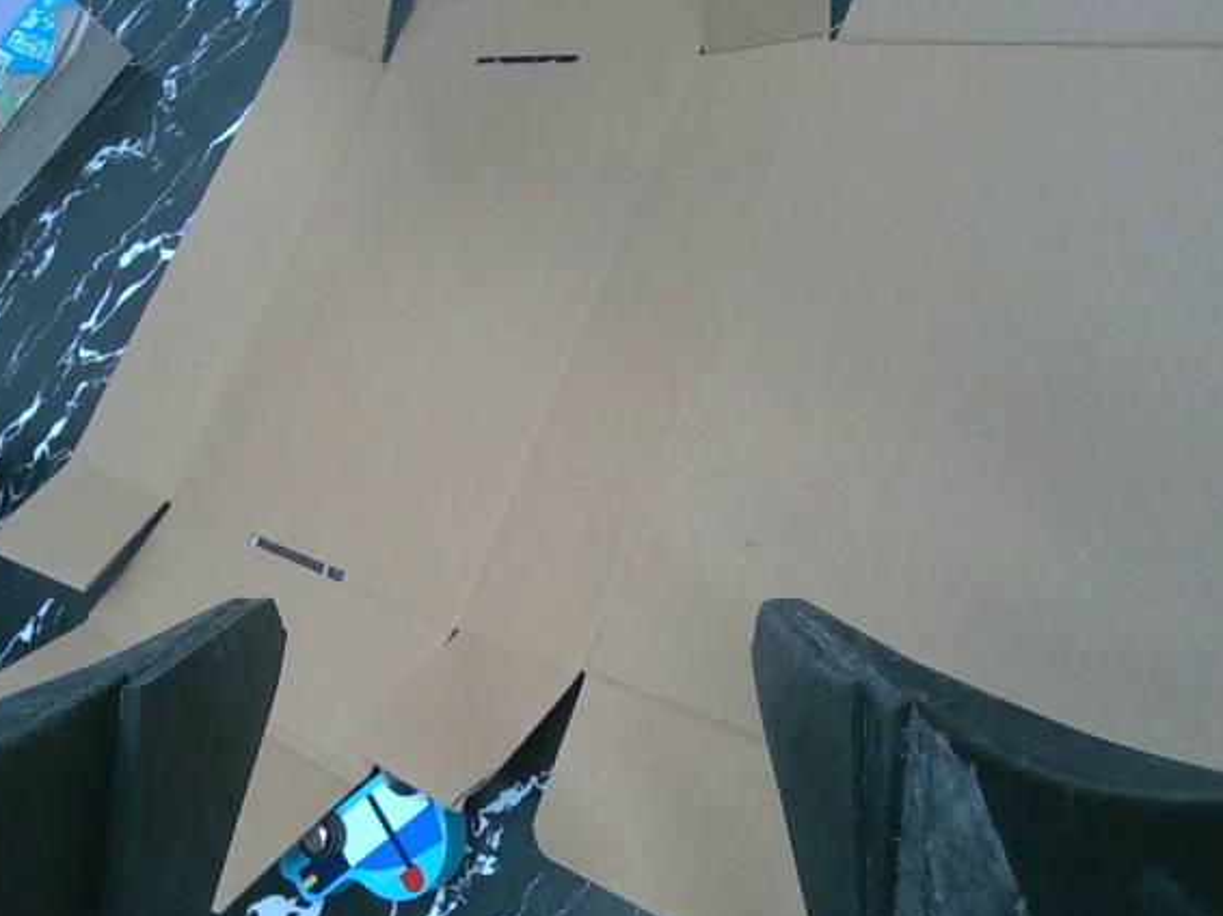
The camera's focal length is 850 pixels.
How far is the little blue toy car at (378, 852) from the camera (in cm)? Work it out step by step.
Physical span ~ 4.1 cm
Edges: (338, 807), (417, 895)
Span in pixels = sqrt((417 - 338)**2 + (895 - 807)**2) = 118 px
Depth = focal length * physical span / span in pixels = 850 * 4.1 / 118 = 29.5 cm
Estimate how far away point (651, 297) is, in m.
0.326
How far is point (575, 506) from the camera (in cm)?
31.1
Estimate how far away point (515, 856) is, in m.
0.280
